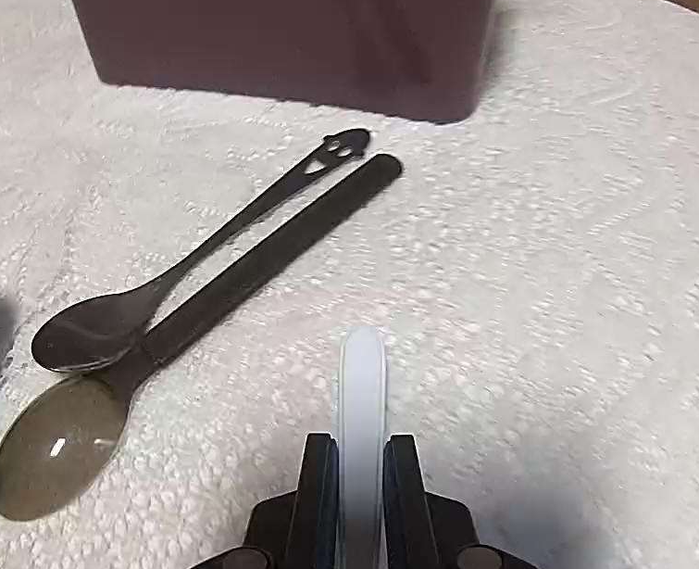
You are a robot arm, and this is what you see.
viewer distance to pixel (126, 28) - 8.4 inches.
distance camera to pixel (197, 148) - 8.1 inches.
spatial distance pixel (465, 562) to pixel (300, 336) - 3.5 inches.
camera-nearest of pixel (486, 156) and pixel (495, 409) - Pixel (495, 409).
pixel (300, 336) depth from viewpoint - 6.2 inches.
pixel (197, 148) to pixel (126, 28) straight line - 2.7 inches.
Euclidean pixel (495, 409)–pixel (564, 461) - 0.9 inches.
